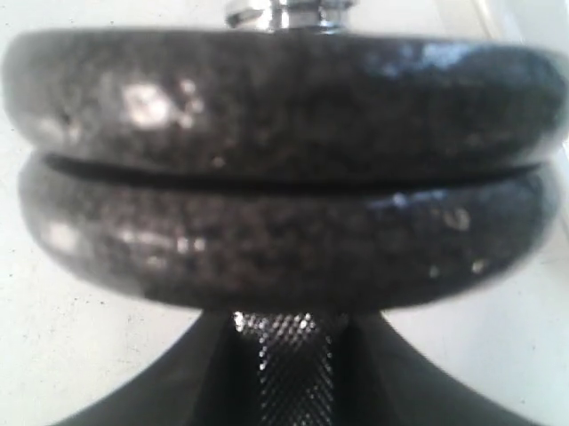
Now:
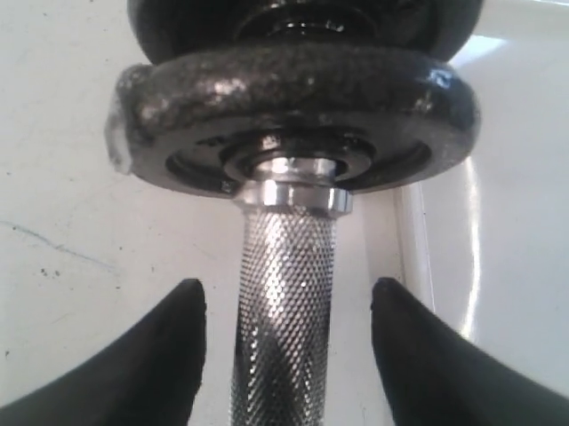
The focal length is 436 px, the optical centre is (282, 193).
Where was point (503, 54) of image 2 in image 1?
out of view
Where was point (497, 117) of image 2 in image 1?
out of view
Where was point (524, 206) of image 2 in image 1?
out of view
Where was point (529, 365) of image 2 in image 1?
out of view
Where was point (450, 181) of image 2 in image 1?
out of view
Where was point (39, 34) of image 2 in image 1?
out of view
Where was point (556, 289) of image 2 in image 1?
out of view
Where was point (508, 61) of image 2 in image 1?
out of view
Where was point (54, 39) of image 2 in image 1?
out of view
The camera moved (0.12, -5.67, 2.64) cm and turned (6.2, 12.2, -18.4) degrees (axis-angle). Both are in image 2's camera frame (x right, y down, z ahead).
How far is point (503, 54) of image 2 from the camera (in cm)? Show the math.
Match in image 1: out of view, so can't triangulate
Depth by eye ~ 25.6 cm
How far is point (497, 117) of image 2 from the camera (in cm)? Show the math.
Match in image 1: out of view, so can't triangulate
Depth by eye ~ 25.0 cm
